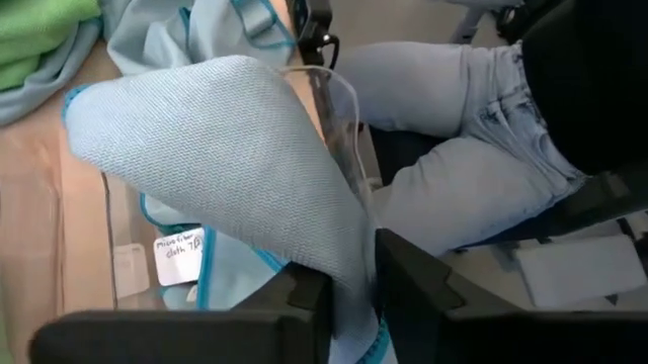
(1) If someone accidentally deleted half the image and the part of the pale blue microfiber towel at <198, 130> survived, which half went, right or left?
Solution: Right
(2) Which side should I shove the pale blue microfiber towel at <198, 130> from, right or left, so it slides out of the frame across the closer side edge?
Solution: Right
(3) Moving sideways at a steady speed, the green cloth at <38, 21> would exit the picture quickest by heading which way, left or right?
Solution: Left
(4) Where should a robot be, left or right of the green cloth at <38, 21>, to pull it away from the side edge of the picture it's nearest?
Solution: Right
